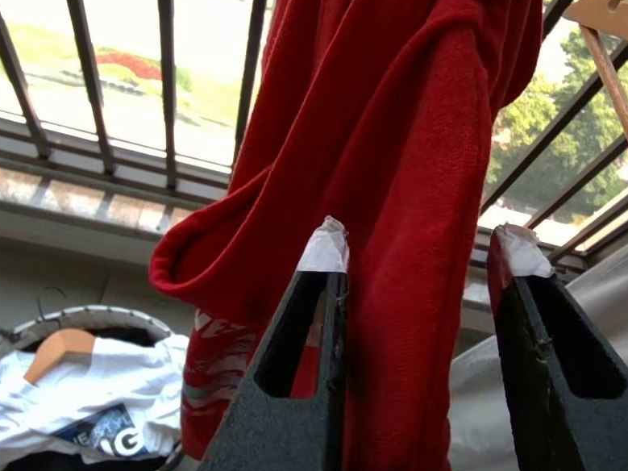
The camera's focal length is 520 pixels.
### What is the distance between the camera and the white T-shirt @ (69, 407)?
90.8 centimeters.

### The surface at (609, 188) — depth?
98.7 centimeters.

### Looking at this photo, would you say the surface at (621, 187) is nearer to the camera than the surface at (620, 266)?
No.

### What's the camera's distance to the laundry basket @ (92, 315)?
101.9 centimeters.

